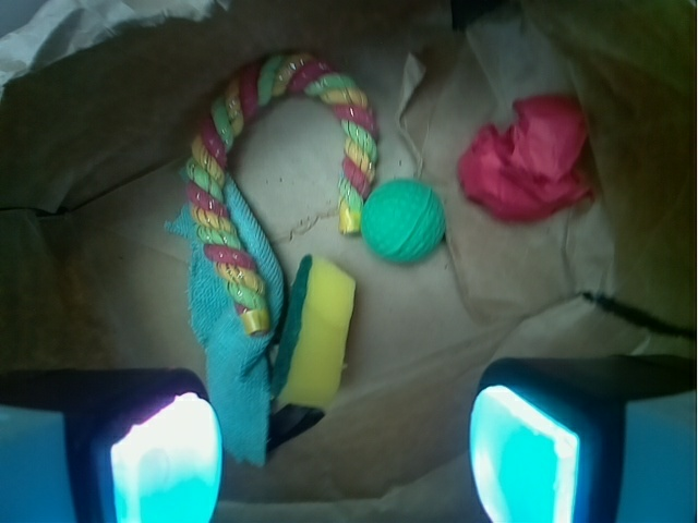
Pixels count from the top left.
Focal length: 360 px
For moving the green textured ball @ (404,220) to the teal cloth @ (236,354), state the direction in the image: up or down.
down

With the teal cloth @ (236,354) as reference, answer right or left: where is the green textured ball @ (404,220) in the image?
right

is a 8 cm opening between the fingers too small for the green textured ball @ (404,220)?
nope

